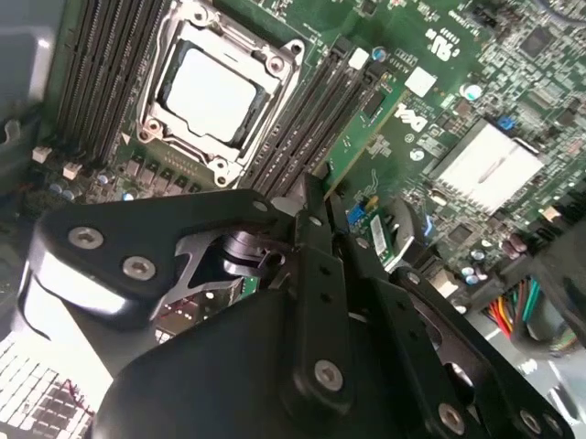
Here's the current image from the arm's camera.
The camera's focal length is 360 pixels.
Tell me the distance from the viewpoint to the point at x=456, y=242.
about 0.247 metres
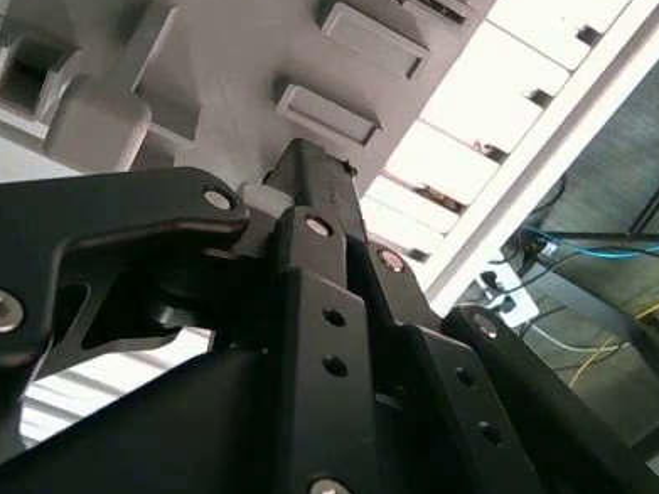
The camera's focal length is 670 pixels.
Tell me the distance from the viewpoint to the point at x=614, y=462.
about 0.105 metres
